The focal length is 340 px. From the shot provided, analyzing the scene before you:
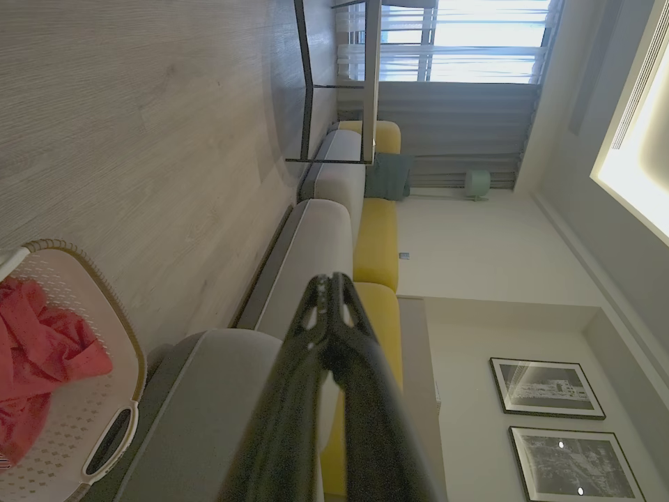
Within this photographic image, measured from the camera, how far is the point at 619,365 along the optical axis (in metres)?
2.39

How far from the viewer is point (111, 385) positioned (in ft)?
1.65

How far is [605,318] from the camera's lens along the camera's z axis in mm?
2564

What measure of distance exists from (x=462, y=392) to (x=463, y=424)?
0.24 m

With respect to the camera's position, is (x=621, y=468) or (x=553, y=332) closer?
(x=621, y=468)

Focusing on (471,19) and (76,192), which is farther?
(471,19)

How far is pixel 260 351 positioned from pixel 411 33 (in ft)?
13.00

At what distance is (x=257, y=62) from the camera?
1.32m

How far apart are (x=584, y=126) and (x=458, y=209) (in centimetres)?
149.2

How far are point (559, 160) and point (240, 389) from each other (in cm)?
439.9

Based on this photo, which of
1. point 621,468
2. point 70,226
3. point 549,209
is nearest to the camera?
point 70,226

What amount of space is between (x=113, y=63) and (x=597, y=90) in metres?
4.08

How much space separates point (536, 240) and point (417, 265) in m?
1.39

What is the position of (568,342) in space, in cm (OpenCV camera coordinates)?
(193.1, 75.6, 275.8)

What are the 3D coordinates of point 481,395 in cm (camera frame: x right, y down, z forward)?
(104.4, 102.7, 241.1)

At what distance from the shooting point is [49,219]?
1.674ft

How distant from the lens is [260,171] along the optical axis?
142.4cm

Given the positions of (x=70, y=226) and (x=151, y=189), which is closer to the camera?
(x=70, y=226)

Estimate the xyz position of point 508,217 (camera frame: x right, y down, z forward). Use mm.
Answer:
(1993, -384, 3850)

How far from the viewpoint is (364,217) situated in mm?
3029

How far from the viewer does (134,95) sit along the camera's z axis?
2.209 ft

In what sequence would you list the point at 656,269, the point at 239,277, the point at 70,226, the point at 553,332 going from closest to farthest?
the point at 70,226, the point at 239,277, the point at 656,269, the point at 553,332

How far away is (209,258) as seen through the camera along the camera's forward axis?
1.03 meters
